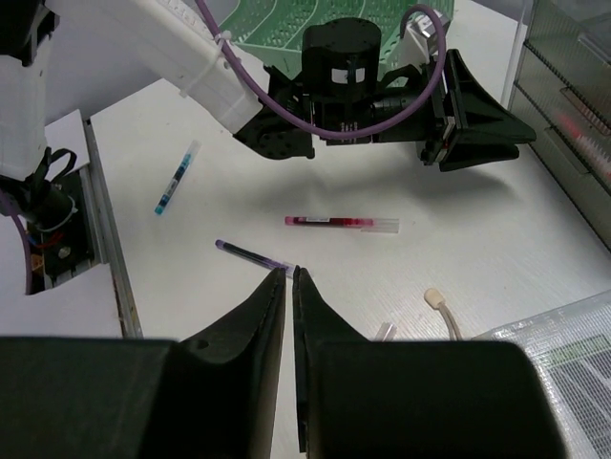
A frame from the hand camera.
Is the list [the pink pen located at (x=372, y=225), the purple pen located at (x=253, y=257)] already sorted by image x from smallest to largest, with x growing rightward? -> No.
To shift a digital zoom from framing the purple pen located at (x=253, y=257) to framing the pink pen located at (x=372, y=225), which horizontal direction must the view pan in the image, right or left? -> Right.
